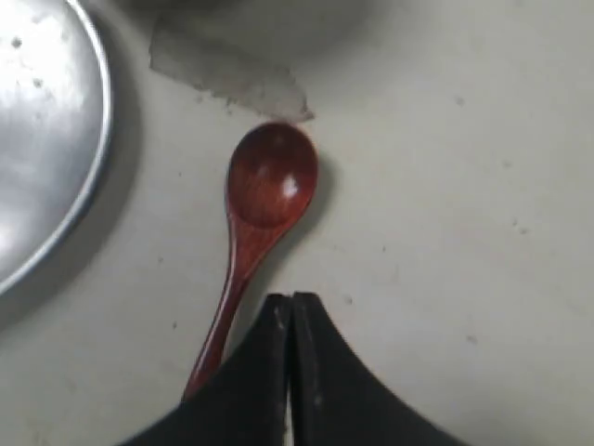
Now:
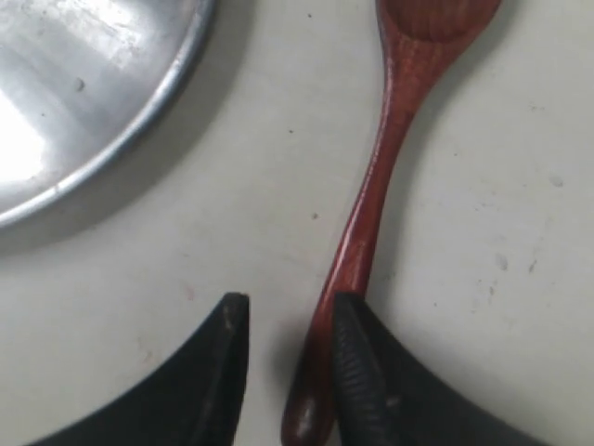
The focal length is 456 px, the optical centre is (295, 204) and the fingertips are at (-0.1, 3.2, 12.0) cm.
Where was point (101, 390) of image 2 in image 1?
out of view
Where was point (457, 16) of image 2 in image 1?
[283, 205]
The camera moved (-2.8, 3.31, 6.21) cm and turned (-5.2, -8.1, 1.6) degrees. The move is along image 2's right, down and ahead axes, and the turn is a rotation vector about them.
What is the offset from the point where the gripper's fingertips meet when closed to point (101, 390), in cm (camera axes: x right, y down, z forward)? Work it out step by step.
Same point in image 1: out of view, so can't triangulate
Depth ~ 13.5 cm
Right of the camera = (x - centre x) * depth / focal length = (101 - 295) * 13.5 / 456 = -5.7 cm
Down from the camera = (y - centre y) * depth / focal length = (390 - 204) * 13.5 / 456 = 5.5 cm
From the fingertips = (right, down, depth) - fingertips = (-5.7, 5.5, 13.5) - (-0.1, 3.2, 12.0) = (-5.6, 2.3, 1.5) cm
Would the fingertips close on that exact spot? no
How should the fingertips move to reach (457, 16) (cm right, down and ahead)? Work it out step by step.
Same point in image 1: (283, 205)
Lens distortion: small
Without the rotation = (283, 205) rotated by (5.2, 8.1, -1.6) degrees = (347, 163)
Shift in y = 163 - 16 = 147 px
Pixels from centre = 163 - 204 = -41 px
Depth = (focal length * move down - pixels from centre * move ahead) / shift = (456 * 3.31 - (-41) * 6.21) / 147 = (1509.36 - (-254.61)) / 147 = 1763.97 / 147 = 12.0 cm
Right of the camera = (x - centre x) * depth / focal length = (457 - 295) * 12.0 / 456 = 4.3 cm
Down from the camera = (y - centre y) * depth / focal length = (16 - 204) * 12.0 / 456 = -4.9 cm
From the fingertips = (right, down, depth) - fingertips = (4.3, -4.9, 12.0) - (-0.1, 3.2, 12.0) = (4.4, -8.1, 0.0) cm
Would the fingertips close on that exact spot? no
